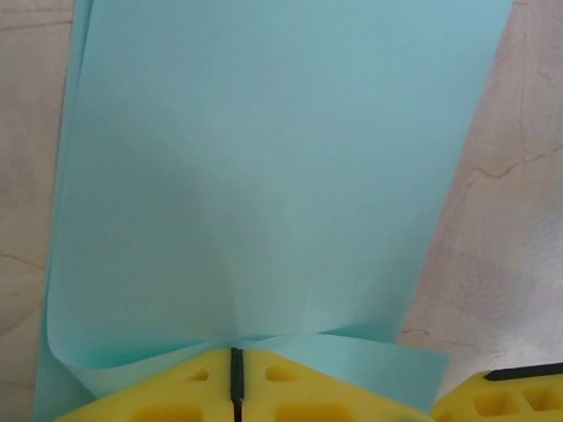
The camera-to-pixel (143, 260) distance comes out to 2.9 in.
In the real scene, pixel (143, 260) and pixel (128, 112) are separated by 0.9 in, point to point.
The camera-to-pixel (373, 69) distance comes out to 3.9 in.
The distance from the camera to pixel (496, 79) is 5.3 in.
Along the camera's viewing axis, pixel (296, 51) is 3.3 in out.
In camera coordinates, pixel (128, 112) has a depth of 2.6 in.
